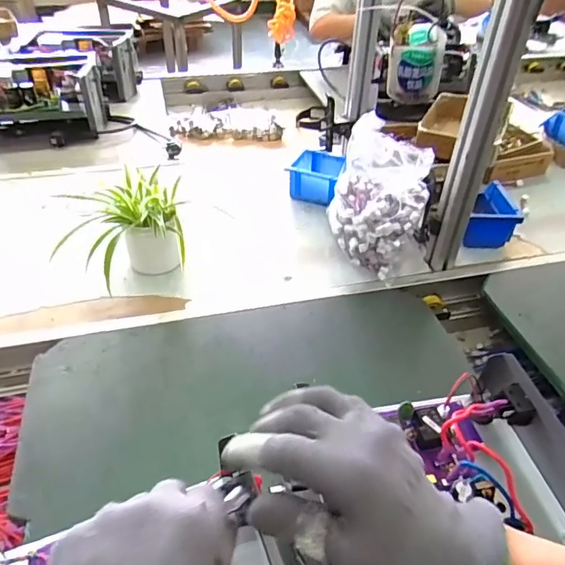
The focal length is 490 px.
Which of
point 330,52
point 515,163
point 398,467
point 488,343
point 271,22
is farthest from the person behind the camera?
point 330,52

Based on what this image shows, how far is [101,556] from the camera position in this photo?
225mm

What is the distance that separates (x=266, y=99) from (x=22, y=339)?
1.205 m

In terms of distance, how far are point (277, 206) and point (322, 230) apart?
0.123 meters

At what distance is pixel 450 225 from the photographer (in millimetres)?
799

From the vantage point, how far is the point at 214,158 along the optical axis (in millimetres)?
1293

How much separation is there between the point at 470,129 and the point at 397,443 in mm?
551

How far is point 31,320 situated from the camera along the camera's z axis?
29.00 inches

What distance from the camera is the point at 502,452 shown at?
0.451m

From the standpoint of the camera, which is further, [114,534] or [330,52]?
[330,52]

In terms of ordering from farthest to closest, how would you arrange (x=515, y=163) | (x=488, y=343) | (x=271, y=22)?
(x=271, y=22) → (x=515, y=163) → (x=488, y=343)

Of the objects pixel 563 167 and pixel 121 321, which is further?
pixel 563 167

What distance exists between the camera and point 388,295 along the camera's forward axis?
0.794 metres

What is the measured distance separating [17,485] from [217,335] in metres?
0.299

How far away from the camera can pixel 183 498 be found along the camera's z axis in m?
0.256

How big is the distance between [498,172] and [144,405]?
905 millimetres

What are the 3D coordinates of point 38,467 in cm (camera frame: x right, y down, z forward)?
(-27.7, 21.0, 55.3)

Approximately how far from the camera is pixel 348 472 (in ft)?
0.867

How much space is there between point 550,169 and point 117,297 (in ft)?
3.243

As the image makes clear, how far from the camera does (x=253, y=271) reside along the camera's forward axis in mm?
841

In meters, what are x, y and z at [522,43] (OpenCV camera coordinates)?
(0.299, -0.298, 0.607)

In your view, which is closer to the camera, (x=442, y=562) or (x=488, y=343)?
(x=442, y=562)

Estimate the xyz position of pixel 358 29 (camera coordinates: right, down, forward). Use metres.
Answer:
(0.157, -0.527, 1.013)
